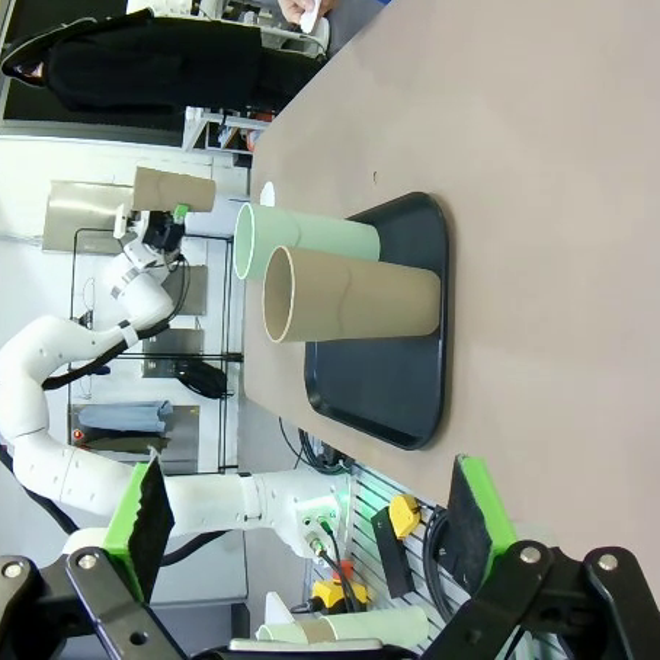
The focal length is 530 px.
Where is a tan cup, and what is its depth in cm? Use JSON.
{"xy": [319, 295], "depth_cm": 43.1}
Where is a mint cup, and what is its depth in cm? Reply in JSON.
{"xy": [263, 230], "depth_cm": 54.4}
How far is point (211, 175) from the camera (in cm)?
427.5
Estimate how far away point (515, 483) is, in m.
0.387
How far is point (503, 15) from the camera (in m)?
0.397
